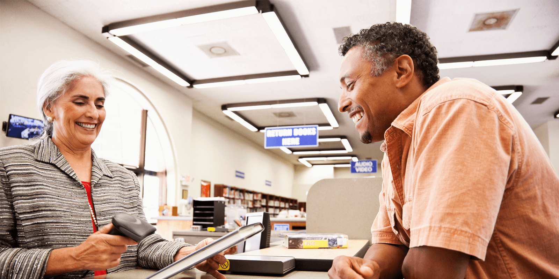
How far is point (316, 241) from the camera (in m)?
1.490
